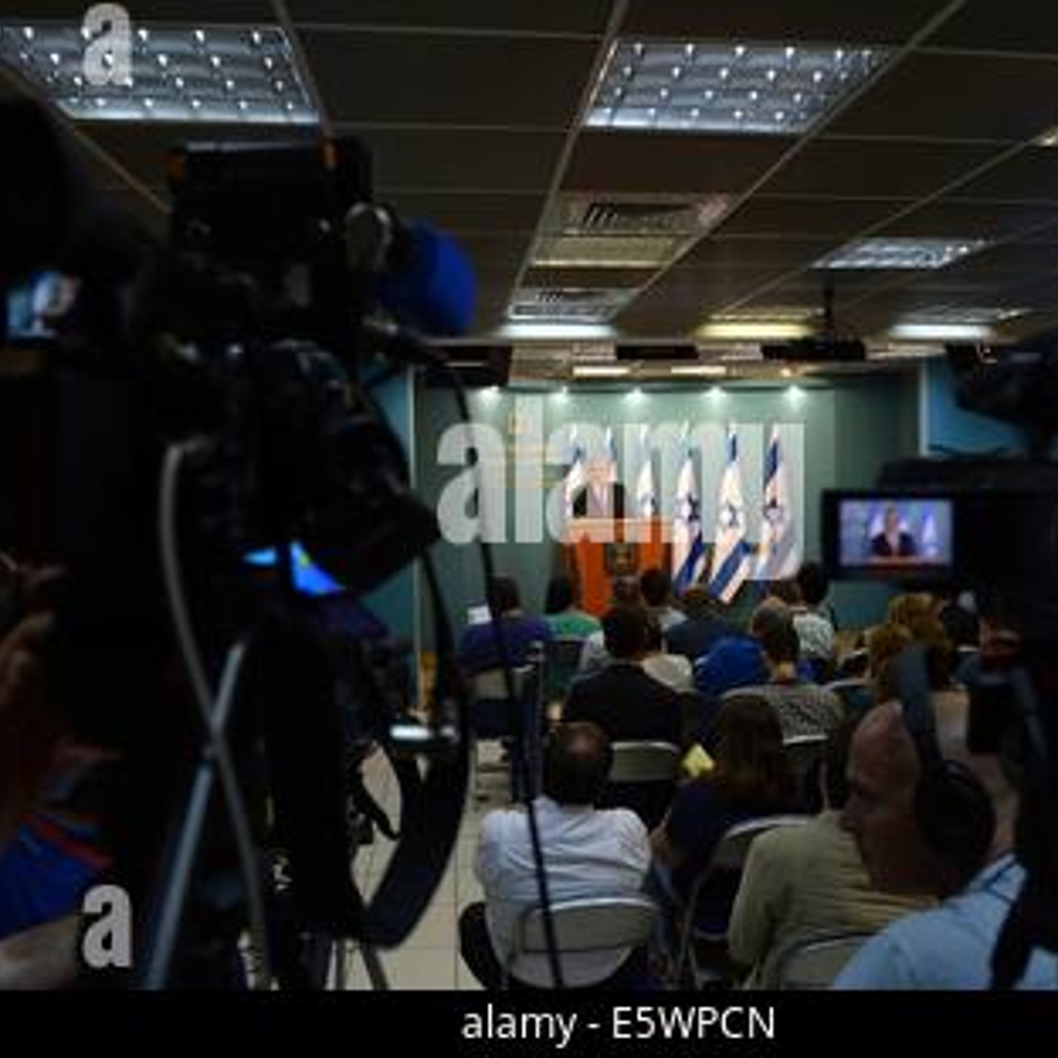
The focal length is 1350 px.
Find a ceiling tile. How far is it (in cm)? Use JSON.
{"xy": [449, 79], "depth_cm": 279.3}
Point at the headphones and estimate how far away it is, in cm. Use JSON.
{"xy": [941, 778], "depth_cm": 130.7}
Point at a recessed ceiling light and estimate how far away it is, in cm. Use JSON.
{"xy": [164, 72], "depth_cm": 283.4}
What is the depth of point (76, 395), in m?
0.83
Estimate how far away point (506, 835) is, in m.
2.39
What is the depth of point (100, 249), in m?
0.85
